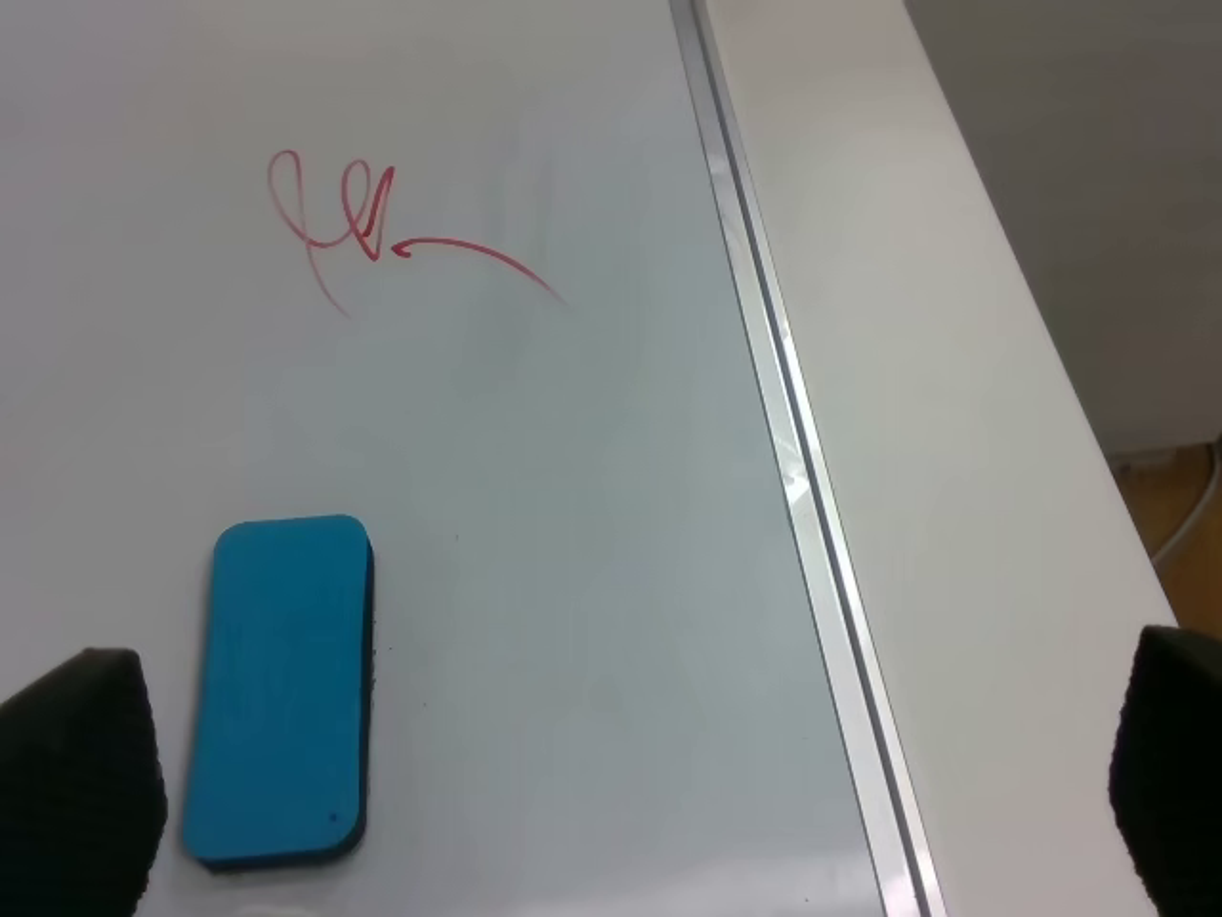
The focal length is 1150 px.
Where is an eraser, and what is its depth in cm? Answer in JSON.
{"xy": [279, 690], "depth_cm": 38.8}
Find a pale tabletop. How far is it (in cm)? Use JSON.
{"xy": [955, 383], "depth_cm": 48.4}
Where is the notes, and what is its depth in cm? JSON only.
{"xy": [373, 230], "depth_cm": 53.0}
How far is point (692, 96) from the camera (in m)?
0.587
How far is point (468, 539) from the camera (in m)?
0.436
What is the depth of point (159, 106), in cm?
58.3
